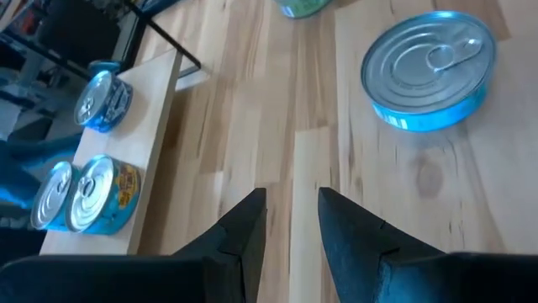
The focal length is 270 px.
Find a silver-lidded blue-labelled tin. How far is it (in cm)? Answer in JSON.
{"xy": [429, 62], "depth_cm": 19.2}
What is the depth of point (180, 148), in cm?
36.0
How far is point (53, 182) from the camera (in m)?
0.349
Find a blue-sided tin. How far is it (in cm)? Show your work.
Pixel: (103, 103)
Endpoints: (91, 127), (117, 76)
Size in pixels = sqrt((117 - 91)^2 + (127 - 76)^2) = 57 px
True size: about 7.9 cm
Depth = focal length * true size / size in pixels = 270 * 7.9 / 57 = 37.4 cm
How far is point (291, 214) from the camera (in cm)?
24.1
